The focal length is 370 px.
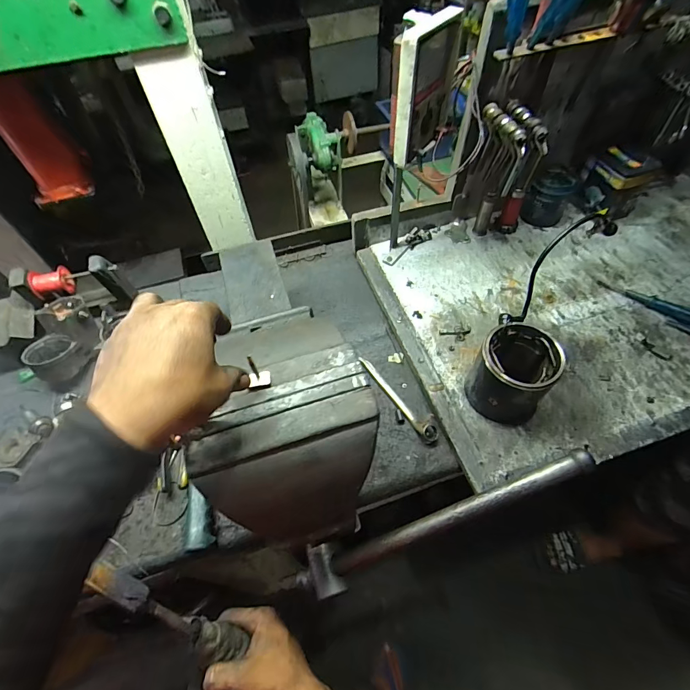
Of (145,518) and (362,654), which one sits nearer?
(145,518)

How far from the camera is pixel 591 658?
4.198 feet

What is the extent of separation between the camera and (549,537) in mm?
1311

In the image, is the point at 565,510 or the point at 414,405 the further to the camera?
the point at 565,510

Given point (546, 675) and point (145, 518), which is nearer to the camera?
point (145, 518)

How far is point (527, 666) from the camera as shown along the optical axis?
116.7 cm

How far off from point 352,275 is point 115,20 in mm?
588

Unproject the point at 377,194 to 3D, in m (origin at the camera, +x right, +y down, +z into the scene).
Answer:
(0.112, -0.524, 1.303)

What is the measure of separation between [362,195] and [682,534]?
1.394 meters

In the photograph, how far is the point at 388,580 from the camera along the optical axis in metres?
1.316

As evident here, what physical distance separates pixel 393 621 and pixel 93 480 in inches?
53.18

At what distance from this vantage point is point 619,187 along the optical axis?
79.7 cm

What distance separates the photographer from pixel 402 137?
0.581 m

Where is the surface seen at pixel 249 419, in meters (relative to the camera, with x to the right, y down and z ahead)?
(-0.096, 0.075, 0.378)

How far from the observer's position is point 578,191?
2.869 ft

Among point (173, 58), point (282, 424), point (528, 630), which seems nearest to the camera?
point (282, 424)

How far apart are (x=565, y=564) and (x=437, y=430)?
3.384 feet

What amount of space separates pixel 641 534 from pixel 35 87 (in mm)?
1941

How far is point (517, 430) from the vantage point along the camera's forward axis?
2.013ft

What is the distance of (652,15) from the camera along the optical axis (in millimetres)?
591

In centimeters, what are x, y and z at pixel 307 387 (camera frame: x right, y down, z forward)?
(-4.0, 4.5, 39.4)

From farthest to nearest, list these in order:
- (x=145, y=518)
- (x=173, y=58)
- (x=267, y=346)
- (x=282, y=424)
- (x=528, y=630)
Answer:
(x=528, y=630)
(x=173, y=58)
(x=145, y=518)
(x=267, y=346)
(x=282, y=424)

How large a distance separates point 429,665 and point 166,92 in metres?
1.681
